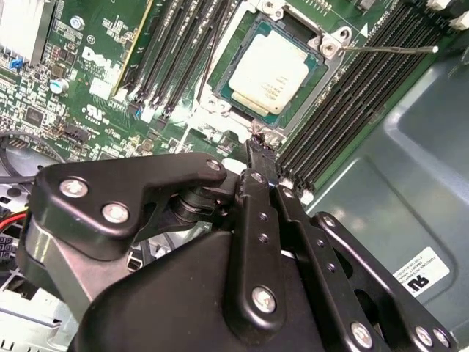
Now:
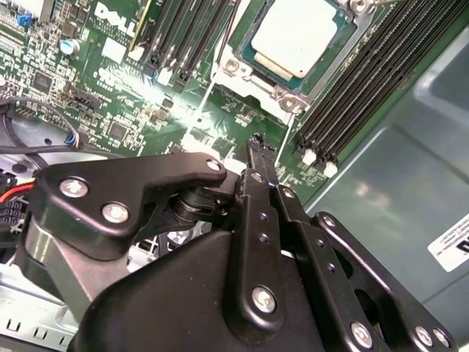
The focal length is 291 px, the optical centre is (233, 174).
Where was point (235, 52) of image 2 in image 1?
[214, 90]
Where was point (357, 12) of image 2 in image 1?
[327, 56]
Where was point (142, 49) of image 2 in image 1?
[126, 90]
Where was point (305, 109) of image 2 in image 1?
[282, 141]
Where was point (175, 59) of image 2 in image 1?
[158, 97]
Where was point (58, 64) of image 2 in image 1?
[49, 100]
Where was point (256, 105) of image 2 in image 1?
[234, 139]
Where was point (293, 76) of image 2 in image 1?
[269, 112]
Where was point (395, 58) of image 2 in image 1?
[365, 95]
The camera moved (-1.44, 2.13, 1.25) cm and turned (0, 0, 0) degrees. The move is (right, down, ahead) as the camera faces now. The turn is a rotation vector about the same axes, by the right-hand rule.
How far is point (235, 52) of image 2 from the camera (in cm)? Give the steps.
Same point in image 1: (214, 90)
Lens distortion: small
Without the rotation = (214, 90) rotated by (0, 0, 0) degrees = (214, 90)
Shift in y = 90 − 52 = 38 px
Pixels from centre = 90 − 174 = -84 px
Depth = (focal length × move down − pixels from centre × move ahead) ÷ shift = (291 × 2.13 − (-84) × 1.25) ÷ 38 = (619.83 − (-105)) ÷ 38 = 724.83 ÷ 38 = 19.1 cm
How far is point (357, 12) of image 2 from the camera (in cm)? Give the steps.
Same point in image 1: (327, 56)
Lens distortion: small
Without the rotation = (327, 56) rotated by (0, 0, 0) degrees = (327, 56)
Shift in y = 56 − 12 = 44 px
Pixels from centre = 56 − 174 = -118 px
Depth = (focal length × move down − pixels from centre × move ahead) ÷ shift = (291 × 2.13 − (-118) × 1.25) ÷ 44 = (619.83 − (-147.5)) ÷ 44 = 767.33 ÷ 44 = 17.4 cm
